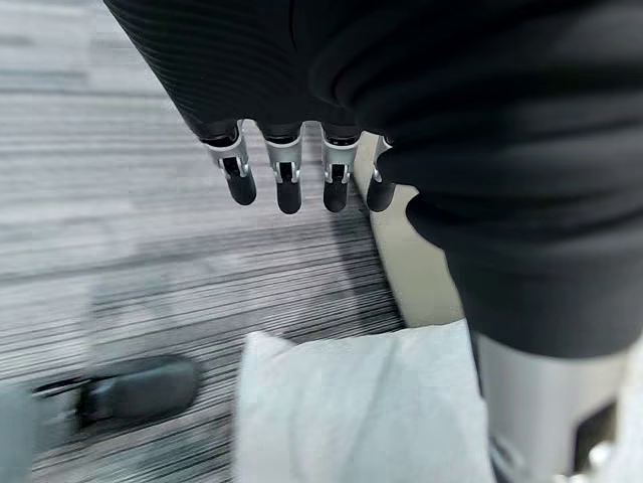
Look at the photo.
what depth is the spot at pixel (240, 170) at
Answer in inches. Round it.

6

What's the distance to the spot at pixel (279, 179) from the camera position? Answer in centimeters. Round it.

19

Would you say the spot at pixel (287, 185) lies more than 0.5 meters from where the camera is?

nope

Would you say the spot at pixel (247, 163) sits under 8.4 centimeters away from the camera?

nope

